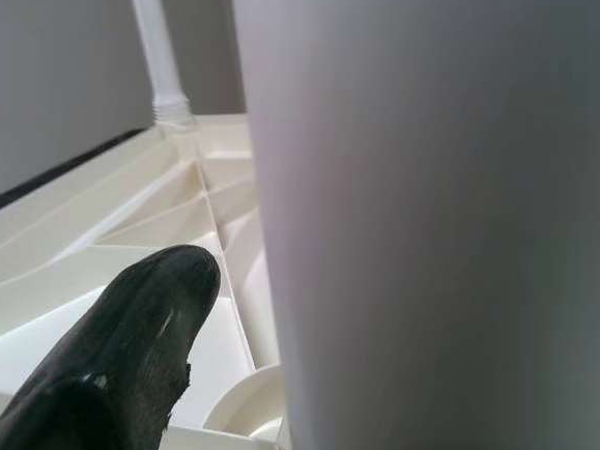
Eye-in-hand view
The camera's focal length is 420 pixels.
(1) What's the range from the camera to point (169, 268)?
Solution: 77 mm or so.
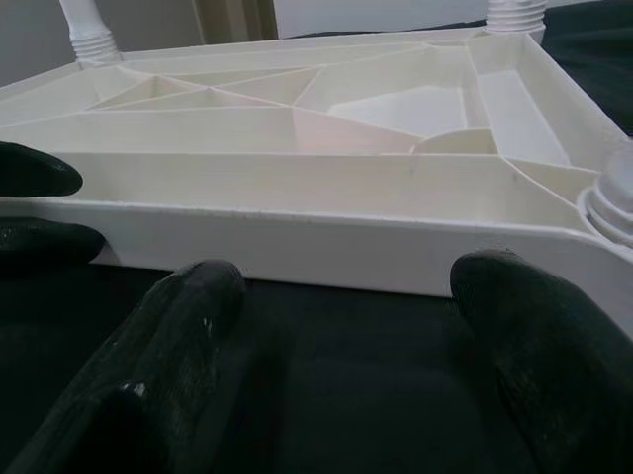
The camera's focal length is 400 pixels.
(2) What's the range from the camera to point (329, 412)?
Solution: 109 mm or so.
